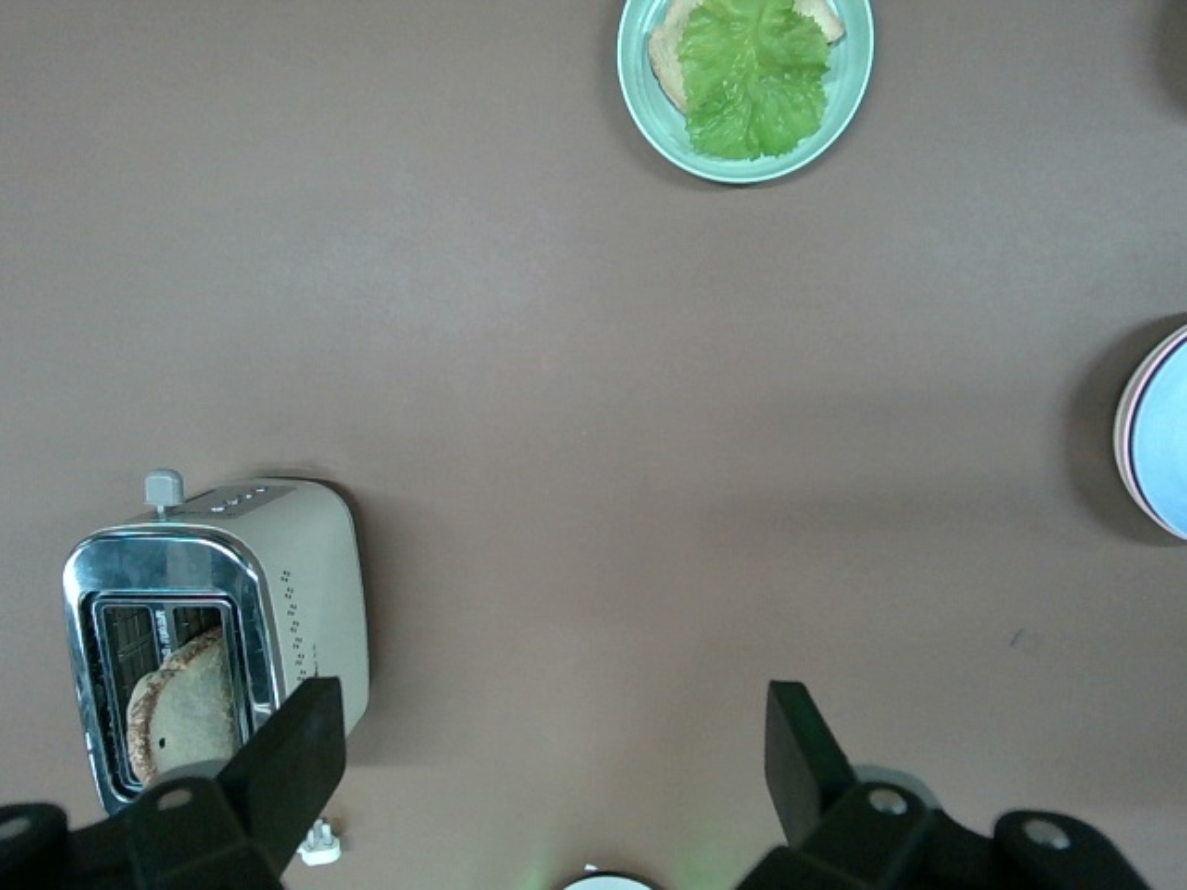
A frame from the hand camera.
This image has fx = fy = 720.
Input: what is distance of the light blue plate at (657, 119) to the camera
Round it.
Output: 0.57 m
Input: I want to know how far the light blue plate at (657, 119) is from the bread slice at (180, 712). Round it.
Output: 0.57 m
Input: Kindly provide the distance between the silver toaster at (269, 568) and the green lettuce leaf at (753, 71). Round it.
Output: 0.51 m
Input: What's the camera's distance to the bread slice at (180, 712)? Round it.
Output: 0.49 m
